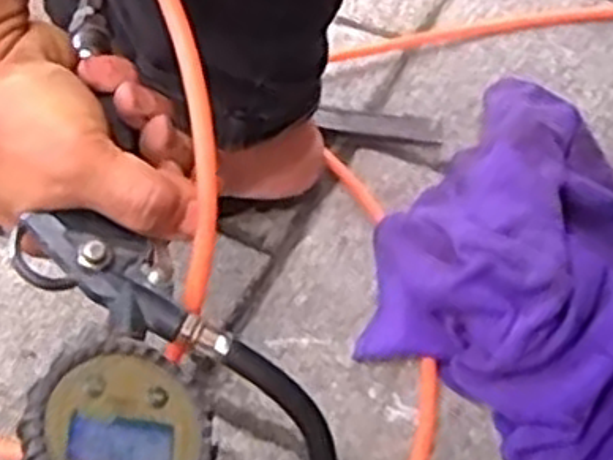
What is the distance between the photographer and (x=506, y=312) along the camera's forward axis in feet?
1.998

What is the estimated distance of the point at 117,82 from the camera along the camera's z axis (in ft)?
1.473

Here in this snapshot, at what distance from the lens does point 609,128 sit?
30.98 inches

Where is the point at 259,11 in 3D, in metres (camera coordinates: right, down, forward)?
(-0.025, -0.119, 0.539)

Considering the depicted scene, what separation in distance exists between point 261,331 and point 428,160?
19.7cm

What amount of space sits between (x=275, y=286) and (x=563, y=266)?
0.567ft

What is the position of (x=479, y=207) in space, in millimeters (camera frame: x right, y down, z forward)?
(107, -17, 683)

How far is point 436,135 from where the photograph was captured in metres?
0.775

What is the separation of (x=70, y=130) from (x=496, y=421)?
32.7cm

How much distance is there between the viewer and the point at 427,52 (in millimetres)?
833

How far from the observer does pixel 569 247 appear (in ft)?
2.108

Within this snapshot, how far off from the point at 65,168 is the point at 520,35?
1.792 feet

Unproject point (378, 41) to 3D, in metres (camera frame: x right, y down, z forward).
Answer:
(0.056, -0.154, 0.828)

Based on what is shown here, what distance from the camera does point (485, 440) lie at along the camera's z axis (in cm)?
61.0

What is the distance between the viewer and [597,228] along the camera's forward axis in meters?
0.682

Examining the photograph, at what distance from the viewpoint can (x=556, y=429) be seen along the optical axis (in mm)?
595

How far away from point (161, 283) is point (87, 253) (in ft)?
0.114
